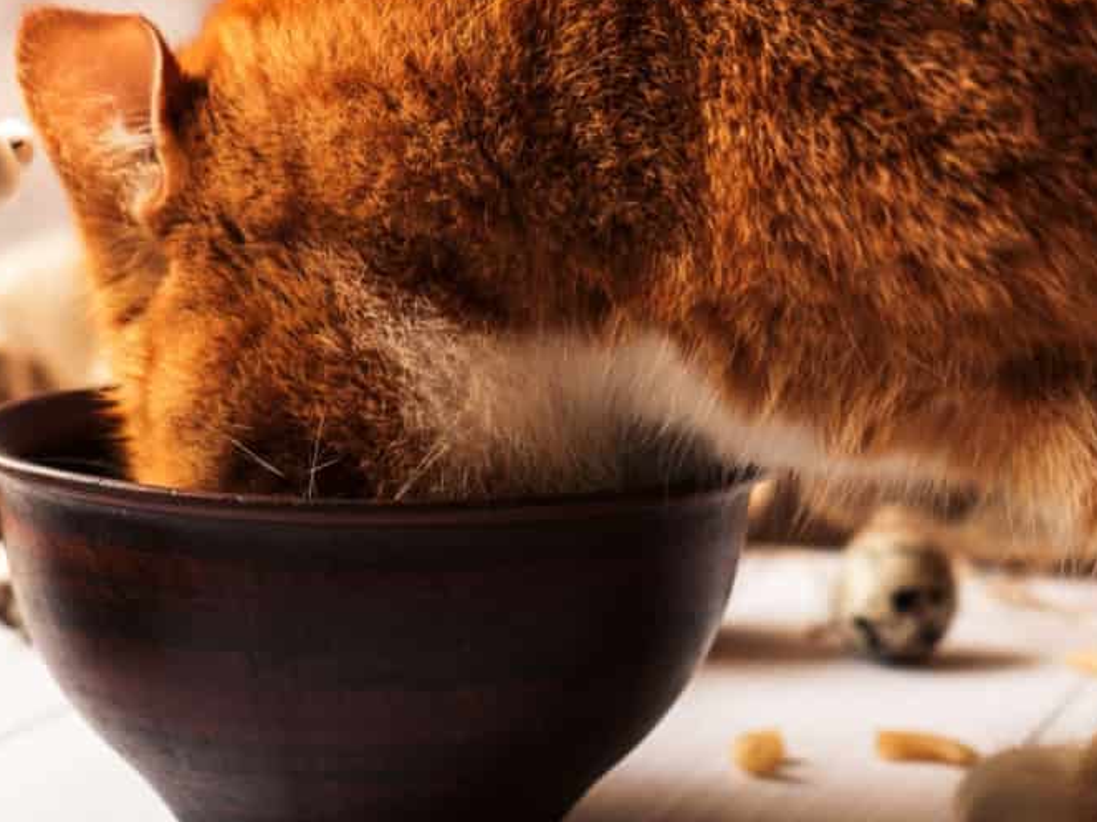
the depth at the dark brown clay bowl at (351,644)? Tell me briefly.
About 60.4 centimetres from the camera.

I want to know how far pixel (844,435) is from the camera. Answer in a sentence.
The camera is 60.6 centimetres from pixel (844,435).

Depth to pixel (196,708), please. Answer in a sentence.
It's about 62.0 centimetres away.

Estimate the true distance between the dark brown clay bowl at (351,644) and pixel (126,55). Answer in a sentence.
It comes to 12.1 centimetres.

